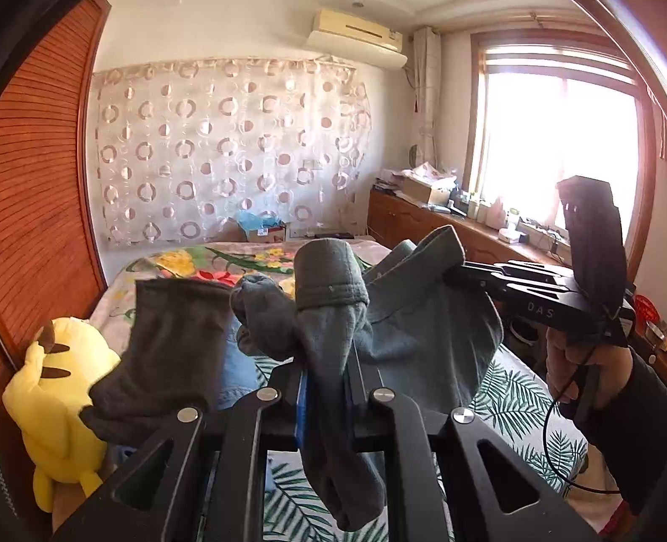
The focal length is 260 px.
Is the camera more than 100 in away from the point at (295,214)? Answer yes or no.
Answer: No
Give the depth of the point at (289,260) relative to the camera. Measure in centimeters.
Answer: About 127.7 cm
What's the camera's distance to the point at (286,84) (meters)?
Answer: About 1.564 m
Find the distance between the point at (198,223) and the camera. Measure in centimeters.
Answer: About 174.5 cm
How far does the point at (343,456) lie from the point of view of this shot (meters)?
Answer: About 0.082 m
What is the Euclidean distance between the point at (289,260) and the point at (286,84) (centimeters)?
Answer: About 138.6 cm
